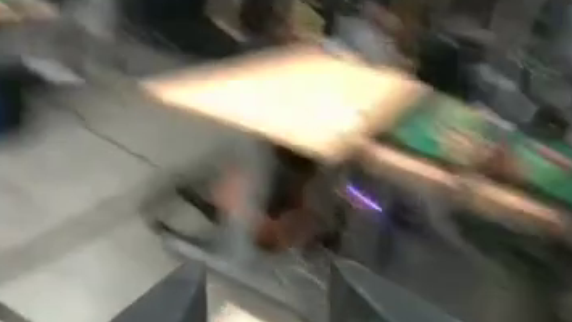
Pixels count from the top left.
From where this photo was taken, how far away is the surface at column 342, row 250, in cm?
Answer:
281.2 cm
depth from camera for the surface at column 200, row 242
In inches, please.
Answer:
113.4 in
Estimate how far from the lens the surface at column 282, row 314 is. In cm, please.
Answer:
238.9 cm
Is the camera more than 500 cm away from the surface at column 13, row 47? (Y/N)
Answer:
N
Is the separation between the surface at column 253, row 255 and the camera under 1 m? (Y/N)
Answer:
N
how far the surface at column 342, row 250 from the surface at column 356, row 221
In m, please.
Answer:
0.181 m
